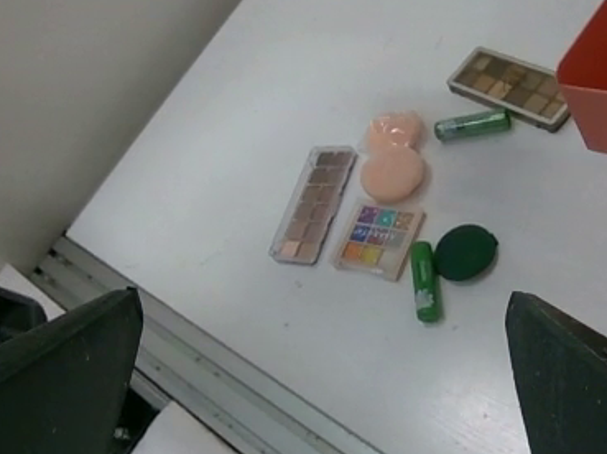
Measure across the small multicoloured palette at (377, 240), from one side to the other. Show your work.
True size ≈ 6.2 cm
Opposite edges: (367, 269), (390, 208)
Apparent size = √((390 − 367)² + (269 − 208)²) = 65 px
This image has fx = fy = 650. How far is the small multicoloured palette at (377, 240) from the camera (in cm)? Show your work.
Distance = focal length × true size ÷ apparent size = 650 × 6.2 ÷ 65 = 62.0 cm
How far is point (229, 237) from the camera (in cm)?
68.2
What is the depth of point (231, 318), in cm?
62.3
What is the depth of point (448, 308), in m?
0.517
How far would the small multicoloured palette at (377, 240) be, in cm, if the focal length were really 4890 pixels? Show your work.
Distance = focal length × true size ÷ apparent size = 4890 × 6.2 ÷ 65 = 466.4 cm
